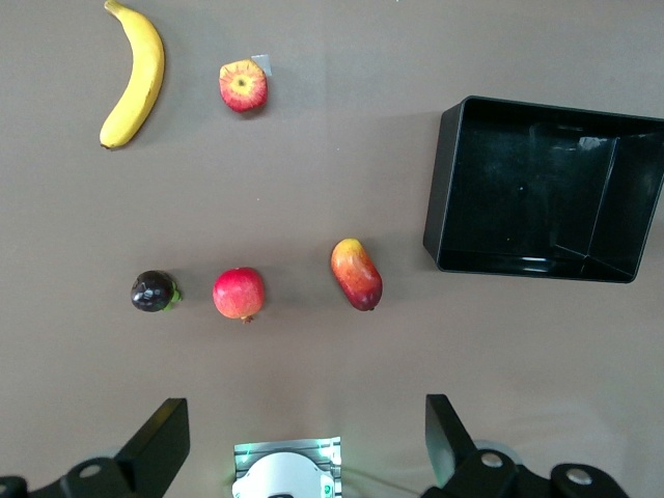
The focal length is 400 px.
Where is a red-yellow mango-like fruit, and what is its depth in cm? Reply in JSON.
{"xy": [358, 277], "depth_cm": 61.9}
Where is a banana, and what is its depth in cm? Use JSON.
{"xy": [137, 101], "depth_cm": 54.2}
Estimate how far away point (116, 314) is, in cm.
65.1
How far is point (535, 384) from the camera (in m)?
0.77
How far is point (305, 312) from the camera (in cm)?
68.2
